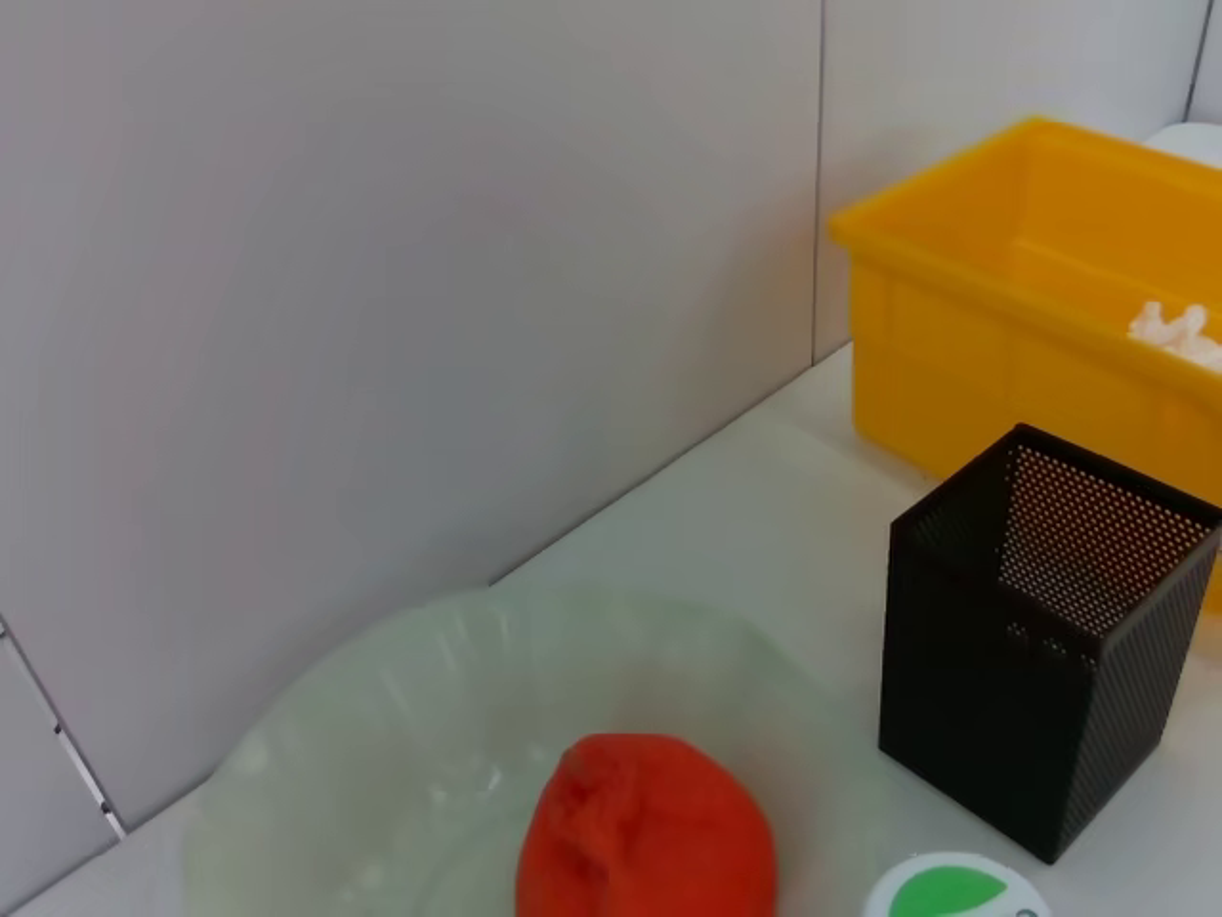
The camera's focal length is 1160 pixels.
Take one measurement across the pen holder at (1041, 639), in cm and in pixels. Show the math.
True size ≈ 12.6 cm
Edges: (955, 799), (1100, 458)
Apparent size = √((1100 − 955)² + (799 − 458)²) = 371 px
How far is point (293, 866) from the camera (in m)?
0.39
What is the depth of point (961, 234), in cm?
55.3
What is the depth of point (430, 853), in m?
0.41
